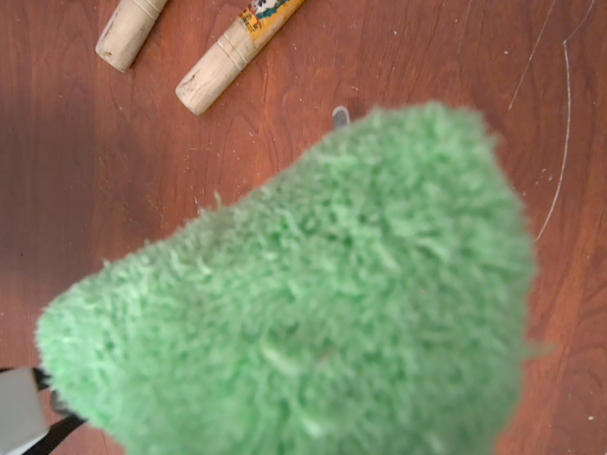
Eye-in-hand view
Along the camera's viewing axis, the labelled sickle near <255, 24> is 21.8 centimeters out.
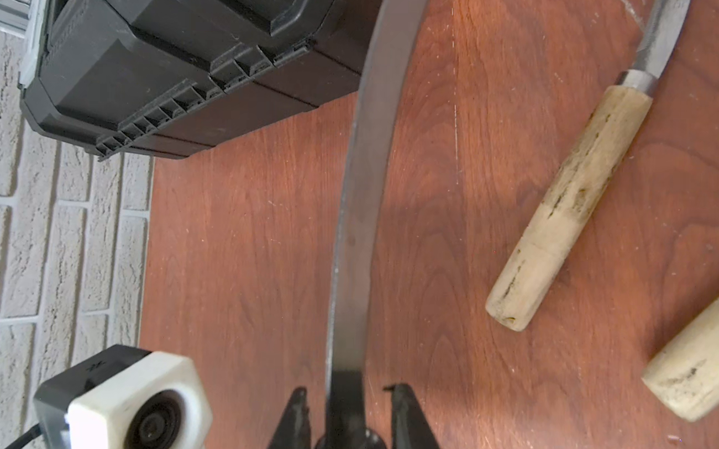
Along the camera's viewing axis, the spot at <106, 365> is 13.9 centimeters out.
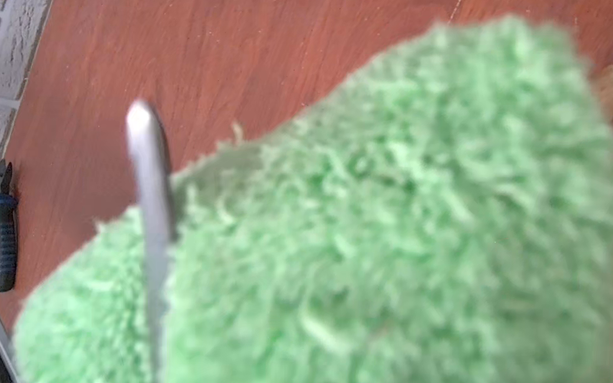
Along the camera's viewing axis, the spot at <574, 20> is 18.6 centimeters out.
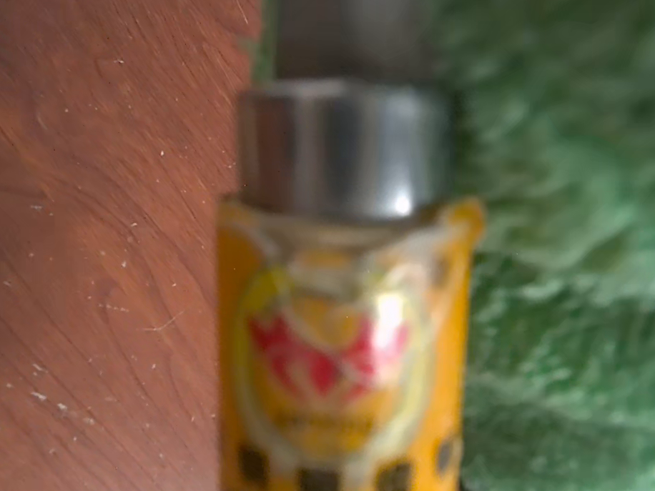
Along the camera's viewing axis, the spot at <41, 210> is 18.2 centimeters out.
